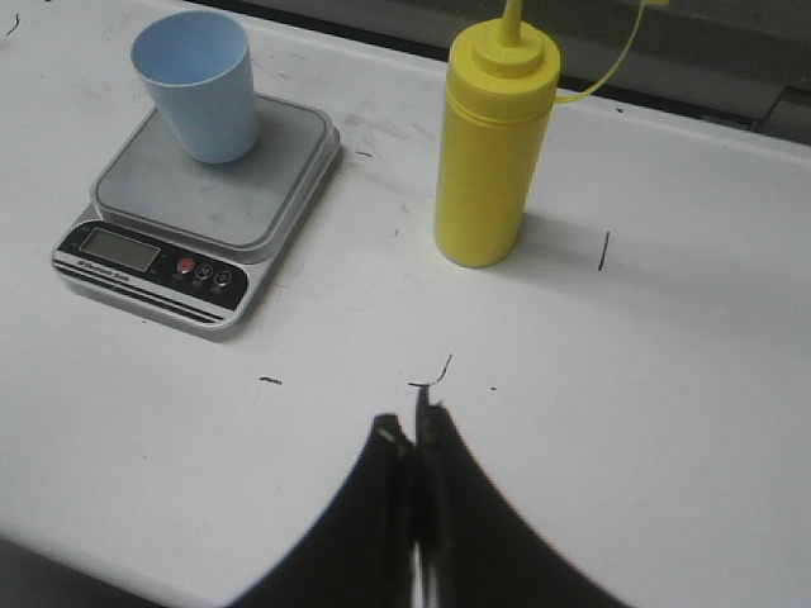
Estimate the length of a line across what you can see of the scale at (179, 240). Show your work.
Actual size ≈ 14.8 cm
Edges: (117, 153), (283, 250)
Size in pixels = √((283 − 117)² + (250 − 153)²) = 192 px
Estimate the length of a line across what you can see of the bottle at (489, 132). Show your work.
Actual size ≈ 5.8 cm
Edges: (444, 124), (541, 142)
Size in pixels = √((541 − 444)² + (142 − 124)²) = 99 px
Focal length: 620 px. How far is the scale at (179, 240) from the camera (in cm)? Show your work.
Distance = focal length × actual size / size in pixels = 620 × 14.8 / 192 = 47.8 cm
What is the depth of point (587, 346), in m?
0.43
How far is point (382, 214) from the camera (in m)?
0.49
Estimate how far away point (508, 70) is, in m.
0.33
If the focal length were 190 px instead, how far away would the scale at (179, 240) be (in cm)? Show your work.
Distance = focal length × actual size / size in pixels = 190 × 14.8 / 192 = 14.6 cm
